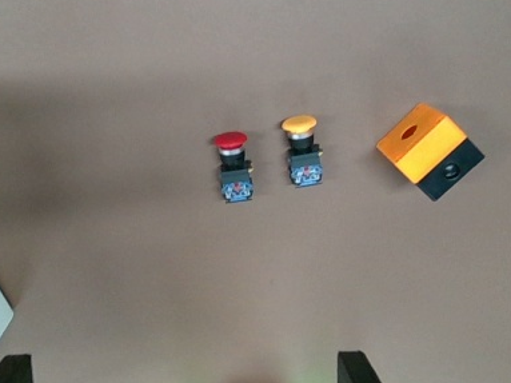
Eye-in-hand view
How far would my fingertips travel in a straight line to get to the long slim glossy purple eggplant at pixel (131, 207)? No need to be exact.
Not in frame.
